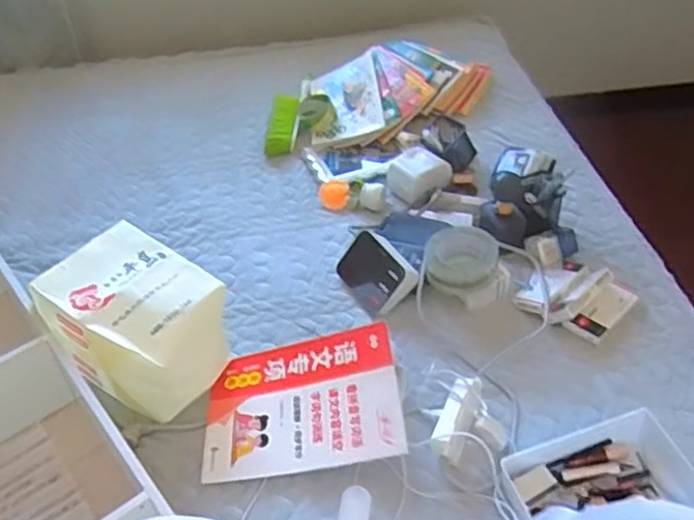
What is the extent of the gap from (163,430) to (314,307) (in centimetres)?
32.1

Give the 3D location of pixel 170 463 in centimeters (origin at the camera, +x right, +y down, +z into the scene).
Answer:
(-25.2, 29.0, 94.3)

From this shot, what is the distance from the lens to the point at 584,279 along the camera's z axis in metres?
1.09

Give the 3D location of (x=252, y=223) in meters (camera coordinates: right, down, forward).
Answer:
(-0.188, -0.073, 1.310)

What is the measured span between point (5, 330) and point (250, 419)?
0.53 m

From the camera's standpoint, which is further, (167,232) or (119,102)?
(119,102)

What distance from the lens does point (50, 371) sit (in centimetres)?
95.6

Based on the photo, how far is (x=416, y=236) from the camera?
1212mm

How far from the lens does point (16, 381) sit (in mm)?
935

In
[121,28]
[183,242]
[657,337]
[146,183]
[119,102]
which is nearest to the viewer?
[657,337]

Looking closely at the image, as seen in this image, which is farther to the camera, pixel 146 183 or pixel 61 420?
pixel 146 183

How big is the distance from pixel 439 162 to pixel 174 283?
598mm

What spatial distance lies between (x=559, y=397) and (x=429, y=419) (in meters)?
0.20

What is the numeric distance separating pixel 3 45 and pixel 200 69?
1.683 ft

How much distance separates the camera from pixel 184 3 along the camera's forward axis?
194.4 centimetres

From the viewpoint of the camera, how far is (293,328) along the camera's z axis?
111.4cm

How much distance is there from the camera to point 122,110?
5.191 ft

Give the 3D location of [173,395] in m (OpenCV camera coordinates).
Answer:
(-0.253, 0.197, 0.965)

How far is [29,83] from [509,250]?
48.52 inches

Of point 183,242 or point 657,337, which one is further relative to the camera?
point 183,242

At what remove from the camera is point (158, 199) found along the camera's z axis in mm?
1368

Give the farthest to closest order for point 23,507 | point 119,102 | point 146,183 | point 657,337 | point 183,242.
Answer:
point 119,102
point 146,183
point 183,242
point 657,337
point 23,507

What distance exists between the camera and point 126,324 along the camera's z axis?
92.2 centimetres
